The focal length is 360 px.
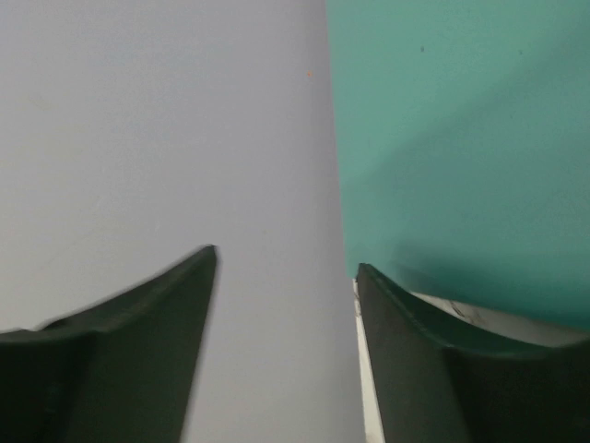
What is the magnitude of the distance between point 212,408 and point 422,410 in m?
0.25

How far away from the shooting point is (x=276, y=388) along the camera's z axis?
11.47 inches

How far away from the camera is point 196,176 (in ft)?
0.96

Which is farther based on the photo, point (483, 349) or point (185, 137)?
point (185, 137)

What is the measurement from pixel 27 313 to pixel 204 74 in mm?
230

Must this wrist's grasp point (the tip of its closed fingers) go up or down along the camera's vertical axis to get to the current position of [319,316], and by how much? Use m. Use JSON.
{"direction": "down", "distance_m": 0.056}

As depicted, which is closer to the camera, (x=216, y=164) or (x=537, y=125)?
(x=537, y=125)

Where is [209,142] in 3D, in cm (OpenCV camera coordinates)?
(-7.2, -6.8, 29.4)

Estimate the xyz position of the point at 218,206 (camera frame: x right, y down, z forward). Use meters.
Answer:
(-0.064, -0.016, 0.293)

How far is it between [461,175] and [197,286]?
0.328ft

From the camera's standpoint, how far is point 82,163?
27.8 cm

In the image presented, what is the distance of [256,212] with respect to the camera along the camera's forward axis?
29.7 cm

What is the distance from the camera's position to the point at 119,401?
75 millimetres

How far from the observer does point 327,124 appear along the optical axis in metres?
0.31

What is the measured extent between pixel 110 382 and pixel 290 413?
254mm

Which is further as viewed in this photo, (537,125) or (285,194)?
(285,194)

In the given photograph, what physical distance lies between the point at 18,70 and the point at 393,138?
0.960 ft

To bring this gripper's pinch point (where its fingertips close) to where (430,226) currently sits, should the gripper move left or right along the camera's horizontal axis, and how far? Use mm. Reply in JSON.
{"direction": "right", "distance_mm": 57}

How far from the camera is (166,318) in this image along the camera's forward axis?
10.1cm

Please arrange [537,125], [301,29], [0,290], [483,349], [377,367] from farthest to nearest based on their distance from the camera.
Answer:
[301,29] → [0,290] → [377,367] → [537,125] → [483,349]

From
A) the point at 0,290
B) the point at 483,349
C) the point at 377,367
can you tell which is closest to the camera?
the point at 483,349

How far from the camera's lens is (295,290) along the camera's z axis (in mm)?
298

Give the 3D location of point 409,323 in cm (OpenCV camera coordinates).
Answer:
(2.6, 2.3, 8.4)

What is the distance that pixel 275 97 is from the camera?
0.30 meters

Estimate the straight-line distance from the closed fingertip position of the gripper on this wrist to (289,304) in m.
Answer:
0.15

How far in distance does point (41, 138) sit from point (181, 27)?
0.464 feet

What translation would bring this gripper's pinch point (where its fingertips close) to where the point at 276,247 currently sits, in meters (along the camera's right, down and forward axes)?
(-0.011, -0.001, 0.148)
